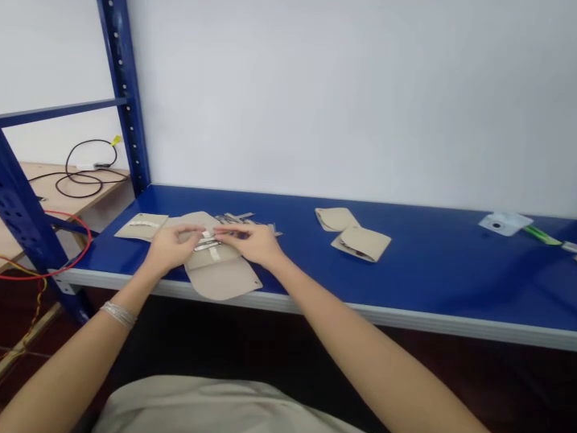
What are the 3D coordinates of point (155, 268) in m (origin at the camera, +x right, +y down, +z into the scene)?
(-0.187, 0.102, 0.341)

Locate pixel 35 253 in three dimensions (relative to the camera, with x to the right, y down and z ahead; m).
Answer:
(-0.389, 0.085, 0.318)

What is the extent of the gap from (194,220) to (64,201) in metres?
0.288

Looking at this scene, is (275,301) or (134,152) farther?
(134,152)

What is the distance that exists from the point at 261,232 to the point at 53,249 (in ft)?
1.102

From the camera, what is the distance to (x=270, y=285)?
41.1 centimetres

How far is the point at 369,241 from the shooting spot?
0.559 m

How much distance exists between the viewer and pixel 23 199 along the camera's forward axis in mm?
241

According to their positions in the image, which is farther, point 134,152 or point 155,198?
point 155,198

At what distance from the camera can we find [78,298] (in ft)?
1.405

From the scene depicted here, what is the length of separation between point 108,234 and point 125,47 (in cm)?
51.1

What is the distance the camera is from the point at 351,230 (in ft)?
1.897

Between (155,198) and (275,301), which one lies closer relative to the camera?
(275,301)

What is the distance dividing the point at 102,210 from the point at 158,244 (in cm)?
53.8

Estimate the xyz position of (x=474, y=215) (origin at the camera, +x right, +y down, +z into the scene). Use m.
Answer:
(0.403, -0.009, 0.732)

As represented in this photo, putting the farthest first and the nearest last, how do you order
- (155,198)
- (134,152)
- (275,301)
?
(155,198)
(134,152)
(275,301)

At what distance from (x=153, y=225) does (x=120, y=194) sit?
1.120ft

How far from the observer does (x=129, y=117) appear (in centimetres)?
49.9

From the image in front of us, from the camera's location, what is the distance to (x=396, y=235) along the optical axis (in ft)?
2.373

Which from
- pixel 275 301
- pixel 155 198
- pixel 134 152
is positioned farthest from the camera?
pixel 155 198

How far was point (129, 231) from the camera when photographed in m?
0.442

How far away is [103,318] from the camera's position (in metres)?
0.285

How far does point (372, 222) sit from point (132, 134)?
2.140 ft
